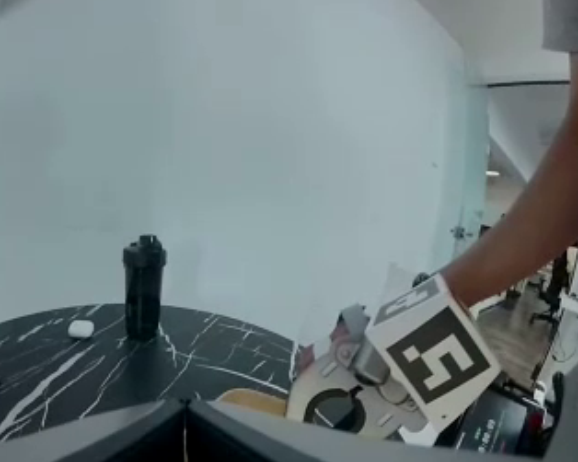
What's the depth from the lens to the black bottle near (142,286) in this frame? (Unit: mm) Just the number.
467

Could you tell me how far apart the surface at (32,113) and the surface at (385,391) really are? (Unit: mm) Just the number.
1031

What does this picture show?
A round black table with white marble-like veins holds a dark bottle and a small white object, while a person's arm reaches in from the right beside a device with a black-and-white square marker.

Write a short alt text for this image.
An arm reaches in beside a marker-tagged device near a black marbled table.

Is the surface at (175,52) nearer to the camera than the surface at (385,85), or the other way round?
surface at (175,52)

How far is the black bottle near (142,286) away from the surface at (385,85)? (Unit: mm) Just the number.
1476

